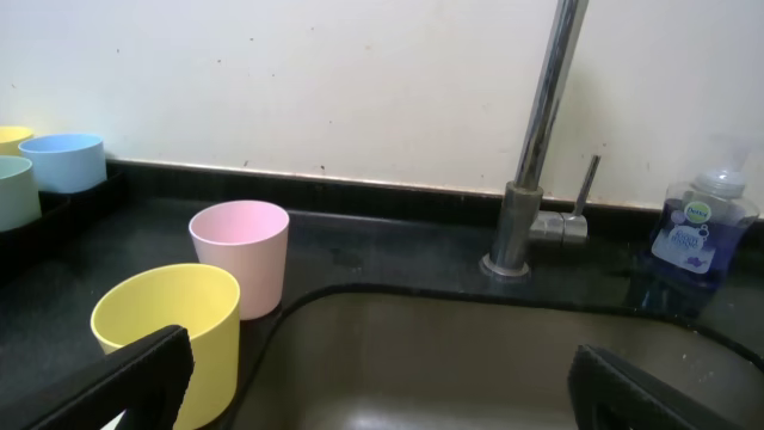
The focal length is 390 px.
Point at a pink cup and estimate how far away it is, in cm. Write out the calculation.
Location: (240, 258)
Endpoints: (199, 260), (284, 260)
Size in pixels = 284 - 199 = 85 px
Physical size ≈ 6.4 cm
Distance from the camera = focal length * physical size / size in pixels = 390 * 6.4 / 85 = 29.4 cm
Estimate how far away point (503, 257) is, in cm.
40.7
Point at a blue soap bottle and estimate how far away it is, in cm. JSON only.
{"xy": [700, 227], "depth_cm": 40.9}
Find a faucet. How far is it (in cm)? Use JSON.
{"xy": [538, 155], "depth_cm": 37.2}
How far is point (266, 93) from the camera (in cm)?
46.2
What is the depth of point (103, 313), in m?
0.215
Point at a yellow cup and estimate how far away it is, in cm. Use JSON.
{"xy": [215, 356], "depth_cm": 22.0}
